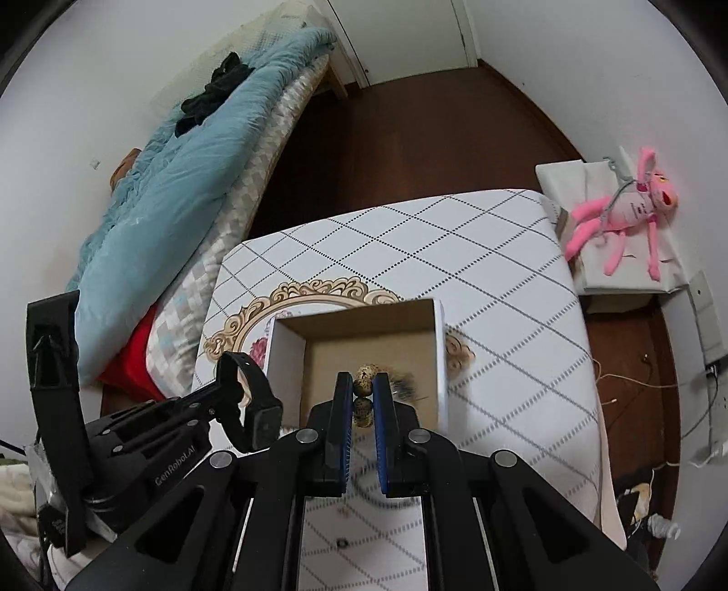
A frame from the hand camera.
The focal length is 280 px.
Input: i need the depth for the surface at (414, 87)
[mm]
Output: 1450
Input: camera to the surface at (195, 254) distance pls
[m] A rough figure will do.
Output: 0.54
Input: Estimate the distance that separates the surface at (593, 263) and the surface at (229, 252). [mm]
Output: 805
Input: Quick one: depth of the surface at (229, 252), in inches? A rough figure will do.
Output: 20
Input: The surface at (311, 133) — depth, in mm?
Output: 1535
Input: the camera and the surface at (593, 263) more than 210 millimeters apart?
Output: Yep
